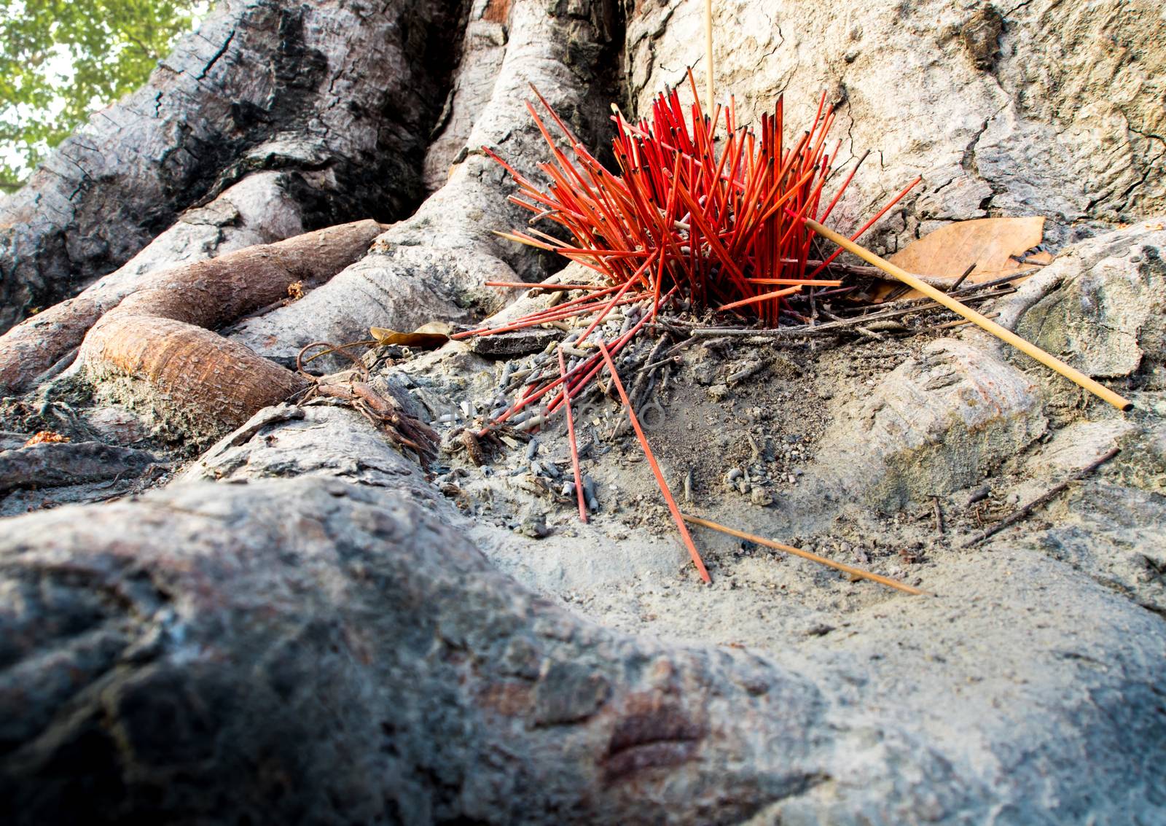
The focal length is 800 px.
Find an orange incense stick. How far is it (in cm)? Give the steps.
Pixel: (807, 555)
Opposite edges: (683, 516), (924, 593)
Size in pixels = √((924 − 683)² + (593 − 516)²) = 253 px
True size ≈ 8.4 cm
Depth = focal length × true size ÷ size in pixels = 800 × 8.4 ÷ 253 = 26.6 cm
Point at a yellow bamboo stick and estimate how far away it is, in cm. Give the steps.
Pixel: (975, 318)
Opposite edges: (807, 221), (1131, 407)
Size in pixels = √((1131 − 807)² + (407 − 221)²) = 374 px
True size ≈ 14.2 cm
Depth = focal length × true size ÷ size in pixels = 800 × 14.2 ÷ 374 = 30.4 cm
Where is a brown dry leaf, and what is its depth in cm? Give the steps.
Pixel: (971, 248)
Opposite edges: (876, 293), (1043, 232)
Size in pixels = √((1043 − 876)² + (293 − 232)²) = 178 px
True size ≈ 8.5 cm
Depth = focal length × true size ÷ size in pixels = 800 × 8.5 ÷ 178 = 38.2 cm
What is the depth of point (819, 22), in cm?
48.7
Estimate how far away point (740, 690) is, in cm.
19.7
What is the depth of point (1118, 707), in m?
0.20
